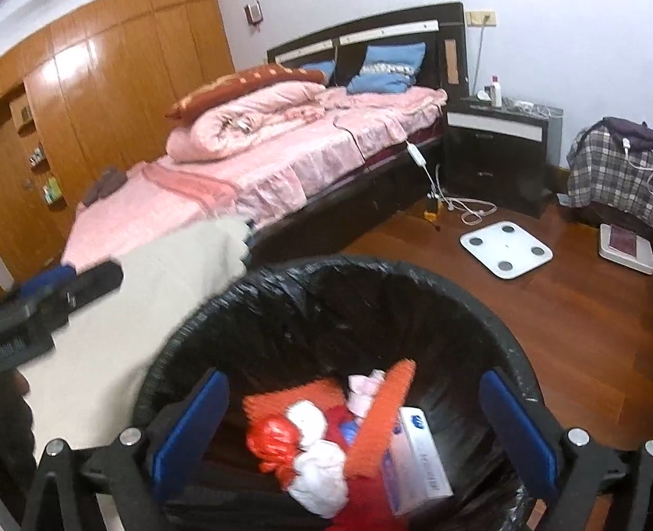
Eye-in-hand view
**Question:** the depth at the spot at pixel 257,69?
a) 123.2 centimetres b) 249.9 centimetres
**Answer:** a)

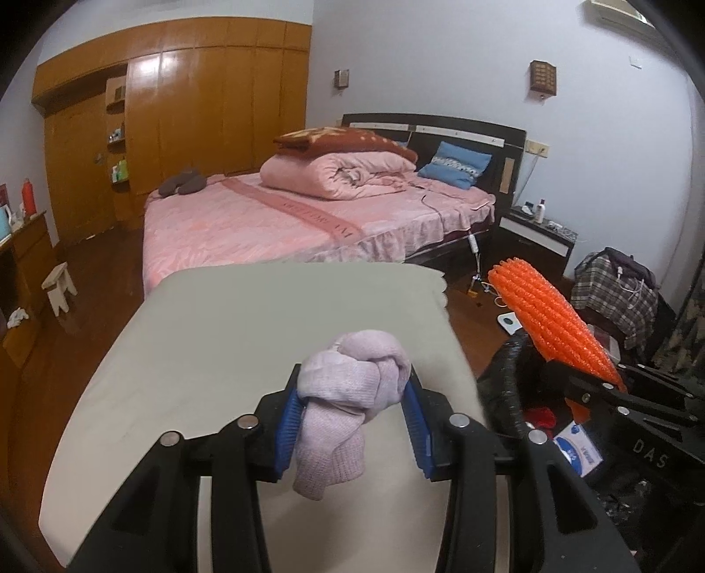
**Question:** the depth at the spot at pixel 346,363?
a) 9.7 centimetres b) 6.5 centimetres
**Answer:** a)

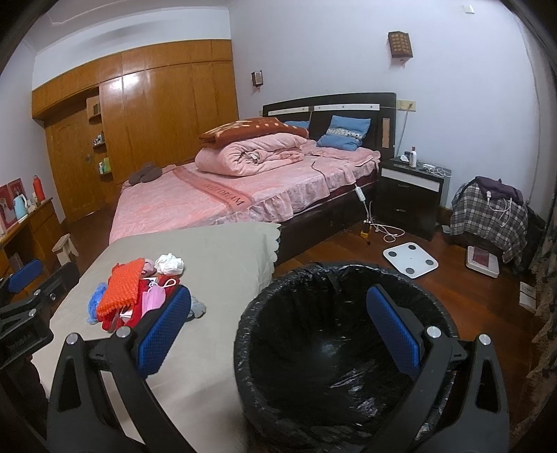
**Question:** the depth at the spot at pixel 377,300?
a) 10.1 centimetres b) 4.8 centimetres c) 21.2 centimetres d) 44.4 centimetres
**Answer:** a)

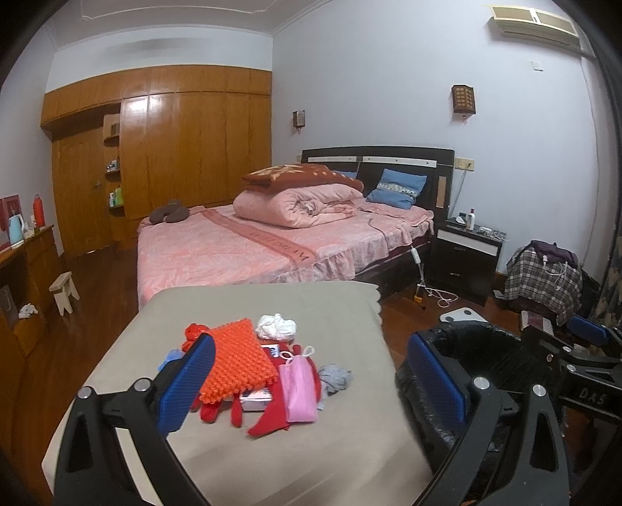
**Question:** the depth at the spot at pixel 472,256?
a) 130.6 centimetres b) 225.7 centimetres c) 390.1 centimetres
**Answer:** a)

